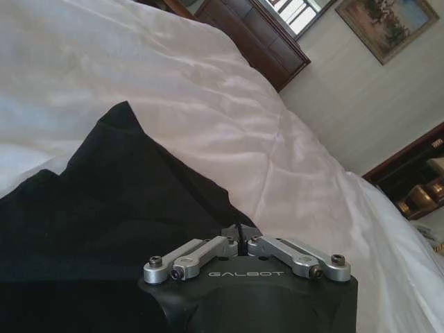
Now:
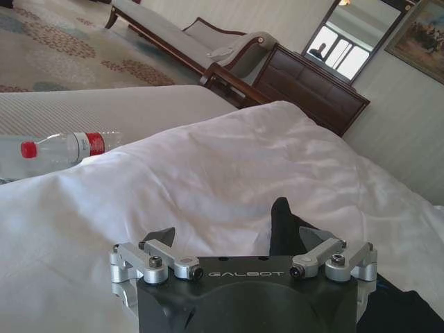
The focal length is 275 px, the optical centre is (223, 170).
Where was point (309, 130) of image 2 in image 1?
[237, 64]
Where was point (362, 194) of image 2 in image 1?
[277, 143]
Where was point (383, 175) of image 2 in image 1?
[307, 132]
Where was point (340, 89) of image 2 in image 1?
[284, 42]
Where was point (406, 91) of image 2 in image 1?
[345, 59]
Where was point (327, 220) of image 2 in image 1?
[217, 162]
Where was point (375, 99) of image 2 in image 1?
[316, 61]
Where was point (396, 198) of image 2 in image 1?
[314, 156]
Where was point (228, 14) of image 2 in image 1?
out of view
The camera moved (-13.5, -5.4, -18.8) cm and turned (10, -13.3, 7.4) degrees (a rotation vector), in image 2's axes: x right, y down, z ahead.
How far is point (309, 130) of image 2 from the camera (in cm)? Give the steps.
In image 1: (237, 64)
Lens distortion: small
Corrected for the turn = (237, 64) rotated by (-10, 13.3, -7.4) degrees = (290, 109)
Parallax in y = 109 - 130 = -21 px
Pixels from centre = 109 - 170 = -61 px
Depth = (focal length · move down - pixels from centre · move ahead) / parallax = (275 · (-5.4) - (-61) · (-18.8)) / (-21) = (-1485 - 1146.8) / (-21) = -2631.8 / (-21) = 125.3 cm
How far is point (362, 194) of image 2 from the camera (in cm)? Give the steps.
In image 1: (277, 143)
Lens distortion: small
Corrected for the turn = (277, 143) rotated by (-10, 13.3, -7.4) degrees = (346, 179)
Parallax in x = 346 - 362 = -16 px
Pixels from centre = 346 - 223 = 123 px
Depth = (focal length · move right - pixels from centre · move ahead) / parallax = (275 · (-13.5) - 123 · (-18.8)) / (-16) = (-3712.5 - (-2312.4)) / (-16) = -1400.1 / (-16) = 87.5 cm
